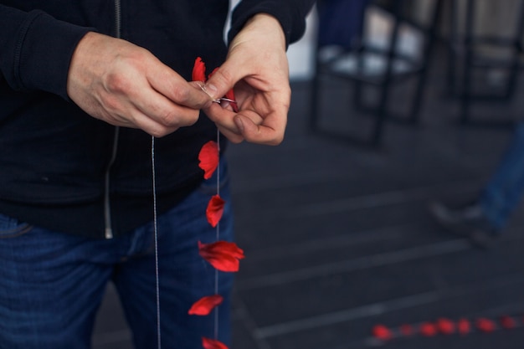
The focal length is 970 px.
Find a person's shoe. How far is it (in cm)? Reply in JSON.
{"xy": [464, 223], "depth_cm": 298.7}
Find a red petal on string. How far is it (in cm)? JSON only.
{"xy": [222, 255], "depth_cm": 137.6}
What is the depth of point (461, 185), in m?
3.380
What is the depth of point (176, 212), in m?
1.407
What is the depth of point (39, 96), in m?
1.271
